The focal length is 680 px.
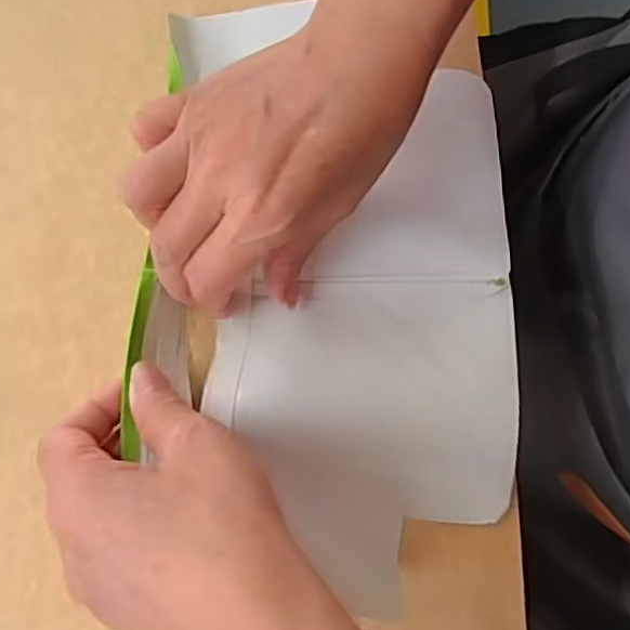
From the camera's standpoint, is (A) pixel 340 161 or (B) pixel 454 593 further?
(B) pixel 454 593

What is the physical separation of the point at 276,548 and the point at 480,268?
6.09 inches

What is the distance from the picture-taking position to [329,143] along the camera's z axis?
24.3 cm

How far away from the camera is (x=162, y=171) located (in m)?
0.258

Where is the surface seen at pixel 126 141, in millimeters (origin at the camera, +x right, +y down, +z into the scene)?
(-96, -90, 334)

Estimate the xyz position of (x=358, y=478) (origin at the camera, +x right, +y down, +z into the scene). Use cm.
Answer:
(1.9, 6.5, 30.3)

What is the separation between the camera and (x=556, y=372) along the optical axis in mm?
376

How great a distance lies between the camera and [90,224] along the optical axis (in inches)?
12.99

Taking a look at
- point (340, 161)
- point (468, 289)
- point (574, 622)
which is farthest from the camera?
point (574, 622)

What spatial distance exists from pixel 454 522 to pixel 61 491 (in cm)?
16.3

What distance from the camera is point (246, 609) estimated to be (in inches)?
8.46

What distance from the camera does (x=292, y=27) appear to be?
335 millimetres

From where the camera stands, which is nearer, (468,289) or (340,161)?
(340,161)

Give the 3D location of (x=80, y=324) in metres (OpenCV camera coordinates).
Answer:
(-0.110, 0.001, 0.326)

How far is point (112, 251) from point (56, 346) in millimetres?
50

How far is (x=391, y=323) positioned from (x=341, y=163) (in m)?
0.091

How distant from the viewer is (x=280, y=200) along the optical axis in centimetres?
24.4

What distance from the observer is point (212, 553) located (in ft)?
0.728

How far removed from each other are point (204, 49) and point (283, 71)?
0.100 metres

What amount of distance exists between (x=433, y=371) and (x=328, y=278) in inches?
2.52

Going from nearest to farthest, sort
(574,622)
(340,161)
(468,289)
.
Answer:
1. (340,161)
2. (468,289)
3. (574,622)

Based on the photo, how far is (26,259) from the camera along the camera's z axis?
328 mm
